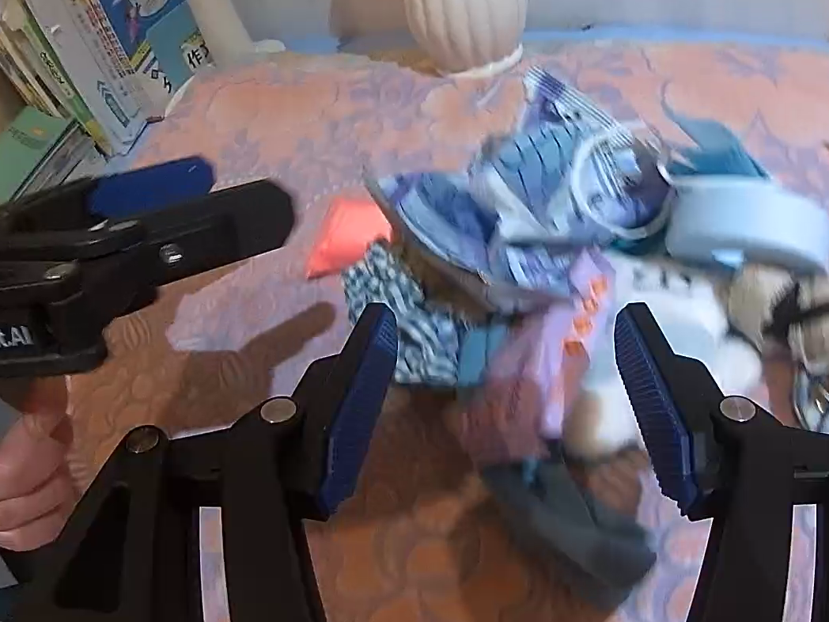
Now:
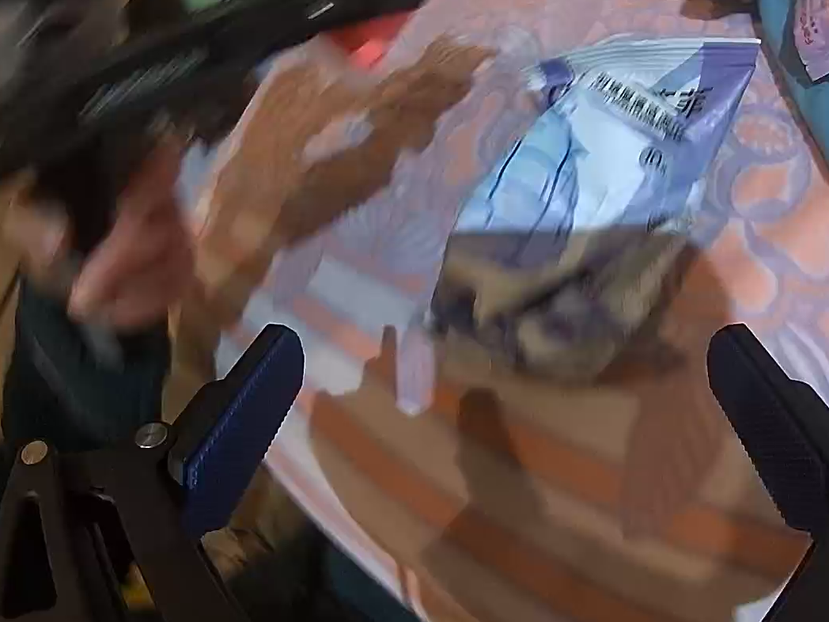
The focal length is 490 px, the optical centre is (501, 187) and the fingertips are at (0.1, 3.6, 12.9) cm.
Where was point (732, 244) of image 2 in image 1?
[406, 610]
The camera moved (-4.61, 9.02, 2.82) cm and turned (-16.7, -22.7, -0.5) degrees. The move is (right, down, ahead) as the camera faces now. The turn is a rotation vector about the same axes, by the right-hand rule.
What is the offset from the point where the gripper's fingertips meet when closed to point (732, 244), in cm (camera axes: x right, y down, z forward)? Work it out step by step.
In image 1: (406, 610)
Lens distortion: too large to triangulate
Estimated depth ≈ 13.6 cm
Right of the camera ≈ 7.0 cm
Down from the camera ≈ 1.7 cm
Offset = (right, down, depth) − fingertips = (7.0, 1.7, 13.6) − (0.1, 3.6, 12.9) = (6.9, -1.9, 0.7) cm
Between the fingers? no
